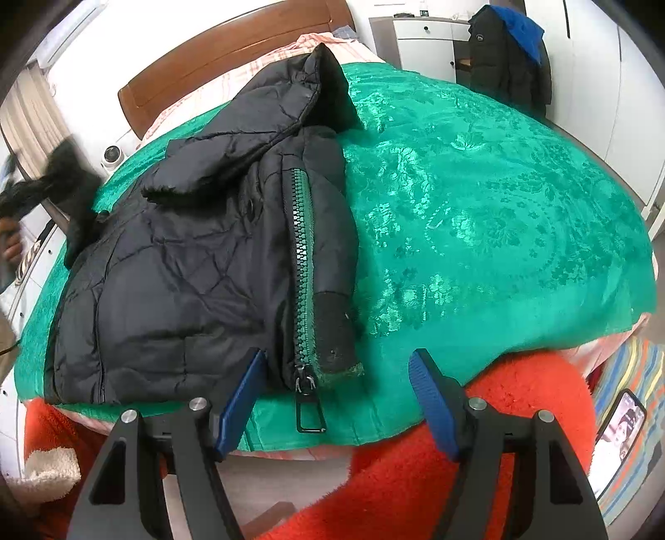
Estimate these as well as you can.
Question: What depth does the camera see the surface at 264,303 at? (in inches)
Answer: 5.4

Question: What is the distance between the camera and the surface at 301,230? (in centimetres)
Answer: 15.6

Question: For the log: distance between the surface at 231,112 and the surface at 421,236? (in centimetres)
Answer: 27.1

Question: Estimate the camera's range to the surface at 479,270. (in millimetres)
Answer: 155

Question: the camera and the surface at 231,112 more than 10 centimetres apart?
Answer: yes

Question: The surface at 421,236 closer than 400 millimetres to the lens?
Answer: yes

